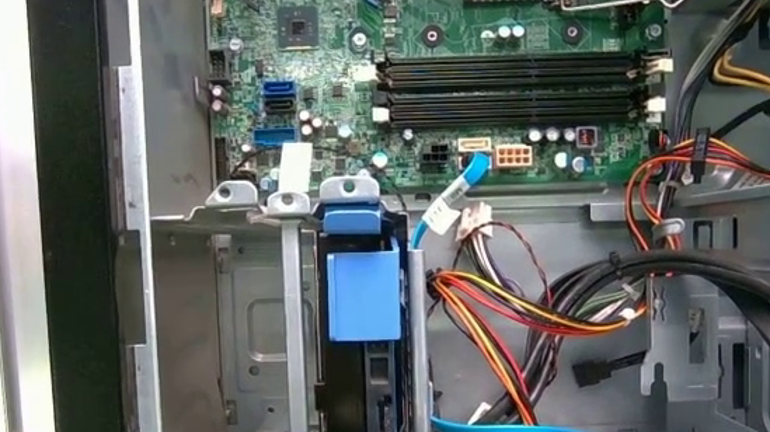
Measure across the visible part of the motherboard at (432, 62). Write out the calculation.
Actual size ≈ 23.1 cm
Edge pixels: (211, 62), (655, 62)
Apparent size = 655 - 211 = 444 px
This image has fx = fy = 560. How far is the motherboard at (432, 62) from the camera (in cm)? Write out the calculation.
Depth = focal length × actual size / apparent size = 560 × 23.1 / 444 = 29.1 cm
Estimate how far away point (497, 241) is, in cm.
31.1
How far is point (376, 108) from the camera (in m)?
0.277
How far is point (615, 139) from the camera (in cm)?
29.9
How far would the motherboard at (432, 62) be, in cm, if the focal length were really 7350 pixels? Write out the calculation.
Depth = focal length × actual size / apparent size = 7350 × 23.1 / 444 = 382.4 cm
